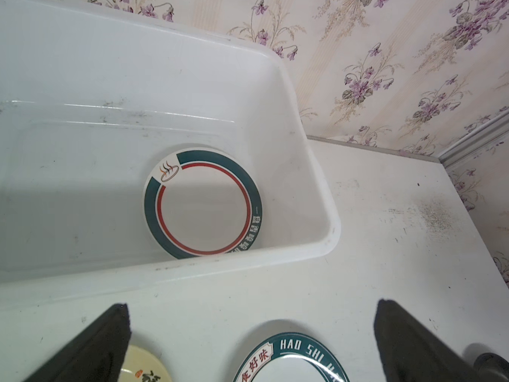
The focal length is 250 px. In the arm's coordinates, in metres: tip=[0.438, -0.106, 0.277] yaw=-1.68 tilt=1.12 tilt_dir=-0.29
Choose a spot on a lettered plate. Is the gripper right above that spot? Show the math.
Lettered plate: at (203, 205)
Where the gripper would land: (178, 347)
Gap right in the picture ~ 0.006 m
Gap up in the picture ~ 0.171 m
Picture right, in the arm's axes = (cos(yaw), sin(yaw)) = (cos(-1.68), sin(-1.68)) = (-0.109, -0.994)
Picture up, in the arm's axes = (-sin(yaw), cos(yaw)) = (0.994, -0.109)
Move = gap right * picture right + gap up * picture up = 0.006 * (-0.109, -0.994) + 0.171 * (0.994, -0.109) = (0.169, -0.025) m
Target = tip + move = (0.438, -0.106) + (0.169, -0.025) = (0.607, -0.131) m
Length of the move = sqrt(0.169**2 + (-0.025)**2) = 0.171 m
Lined up (within 0.02 m)? 0.171 >= 0.02, so no
